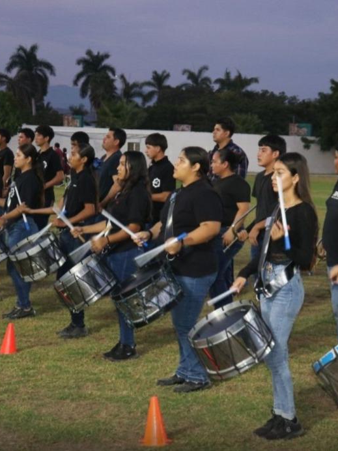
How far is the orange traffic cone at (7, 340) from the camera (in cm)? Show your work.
Opposite edges: (8, 322), (8, 354)
True span ≈ 30.2 cm
Apparent span = 354 - 322 = 32 px
Focal length ≈ 880 px
Depth = focal length · true span / apparent span = 880 · 30.2 / 32 = 830.5 cm
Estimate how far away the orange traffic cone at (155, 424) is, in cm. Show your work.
Opposite edges: (150, 396), (164, 446)
True span ≈ 33.6 cm
Apparent span = √((164 - 150)² + (446 - 396)²) = 52 px
Depth = focal length · true span / apparent span = 880 · 33.6 / 52 = 568.6 cm
